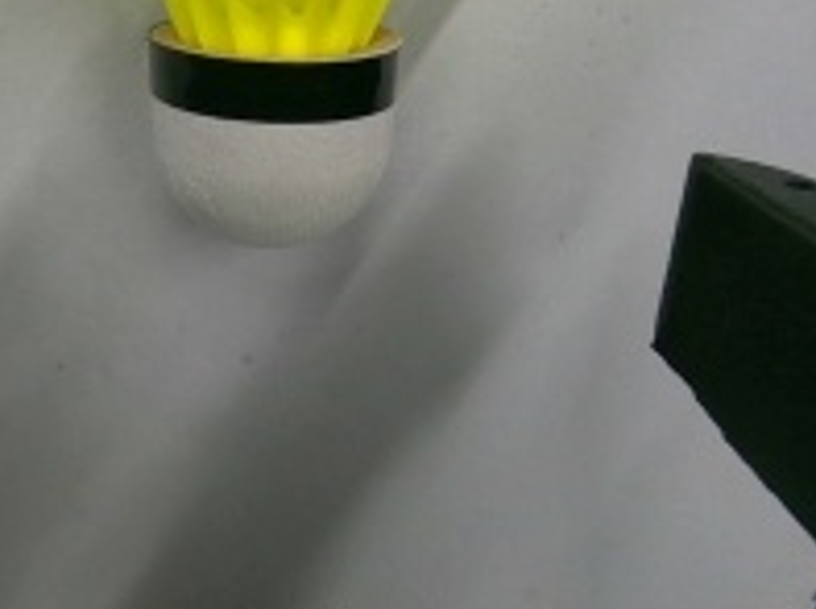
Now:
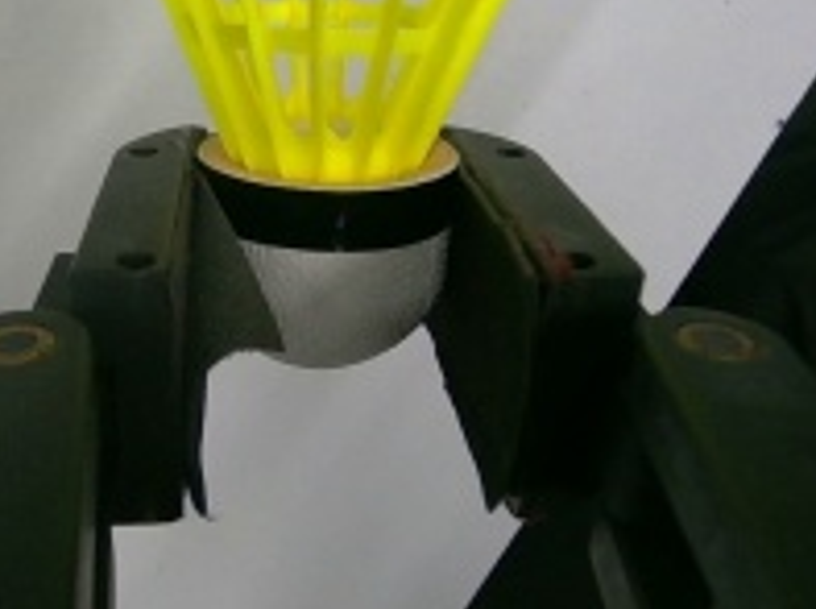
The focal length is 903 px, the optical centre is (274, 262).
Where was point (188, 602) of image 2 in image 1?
out of view
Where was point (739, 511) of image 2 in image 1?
on the gripper
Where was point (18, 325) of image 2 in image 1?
on the gripper
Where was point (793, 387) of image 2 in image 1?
on the gripper
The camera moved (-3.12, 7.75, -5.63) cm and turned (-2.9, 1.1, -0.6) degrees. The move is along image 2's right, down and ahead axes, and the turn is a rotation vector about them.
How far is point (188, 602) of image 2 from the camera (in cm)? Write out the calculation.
Match in image 1: out of view, so can't triangulate
Depth by eye: about 19.2 cm
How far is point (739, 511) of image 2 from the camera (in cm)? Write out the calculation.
Match in image 1: it moves with the camera, so can't triangulate
Depth by eye: about 5.8 cm
